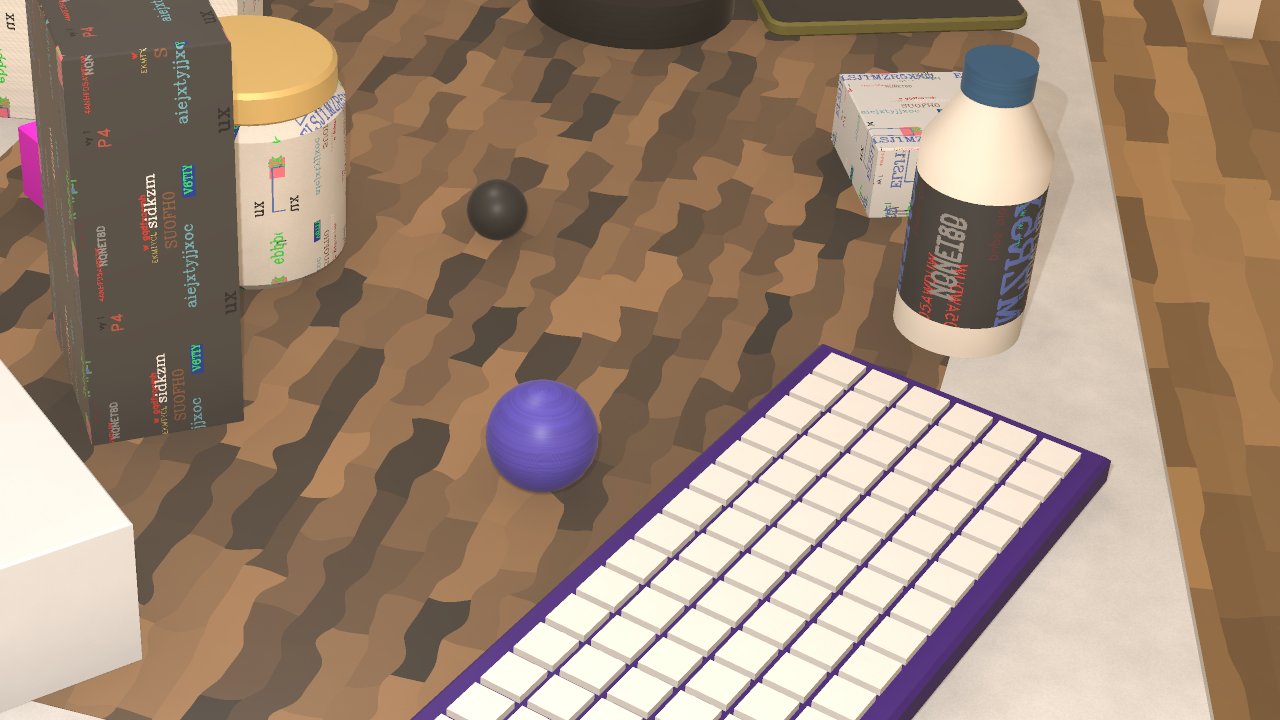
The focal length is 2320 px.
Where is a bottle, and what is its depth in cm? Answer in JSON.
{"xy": [976, 211], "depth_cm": 94.0}
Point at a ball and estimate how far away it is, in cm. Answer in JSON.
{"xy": [497, 209], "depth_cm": 101.4}
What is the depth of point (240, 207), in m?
0.956
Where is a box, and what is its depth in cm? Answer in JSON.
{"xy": [140, 210], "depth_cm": 83.8}
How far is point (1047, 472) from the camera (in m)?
0.888
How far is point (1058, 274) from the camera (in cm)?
104.2
